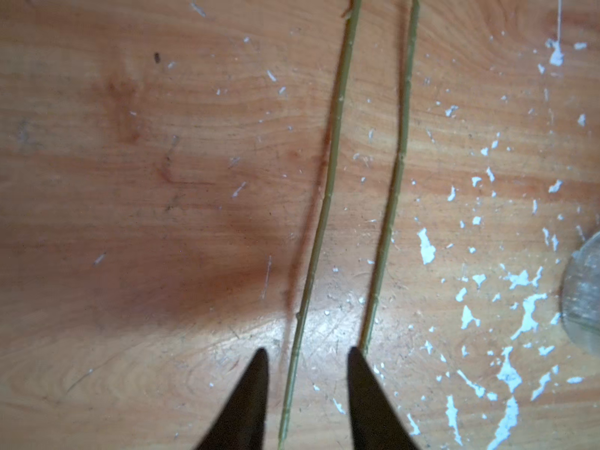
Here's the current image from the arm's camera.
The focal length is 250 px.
[request] Can you see whether point x=520, y=113 or point x=129, y=318 is farther from the camera?
[reply] Point x=520, y=113
[request] Determine the distance from point x=40, y=98 to point x=231, y=48.
[reply] Around 0.080 meters
[request] Find the distance between point x=29, y=432 and the camera.
[reply] Around 0.117 meters
[request] Please tell me the depth of point x=118, y=341 as seen from the camera.
[reply] Around 0.120 meters
[request] Determine whether point x=40, y=98 is positioned at a distance of less than 0.2 meters from the camera. Answer yes or no.
[reply] Yes
[request] How far apart are point x=520, y=113 and point x=326, y=125 in real space, point to point?
[reply] Around 0.126 meters
[request] From the camera, how far is point x=326, y=125?
[reply] Around 0.127 meters
[request] Estimate the distance that separates point x=118, y=341 and point x=129, y=318.
[reply] Around 0.011 meters
